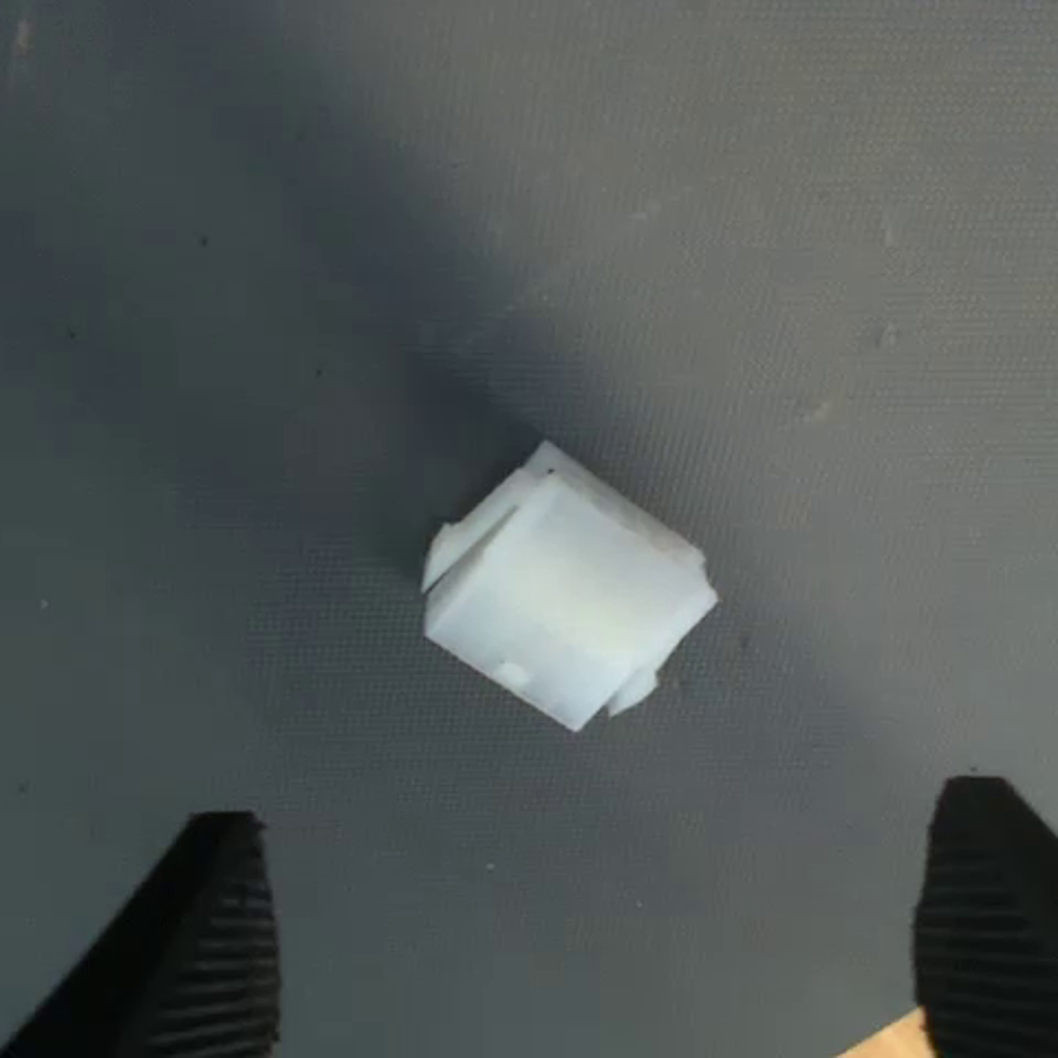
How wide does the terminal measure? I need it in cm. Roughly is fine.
3 centimeters
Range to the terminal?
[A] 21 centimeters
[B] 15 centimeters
[B] 15 centimeters
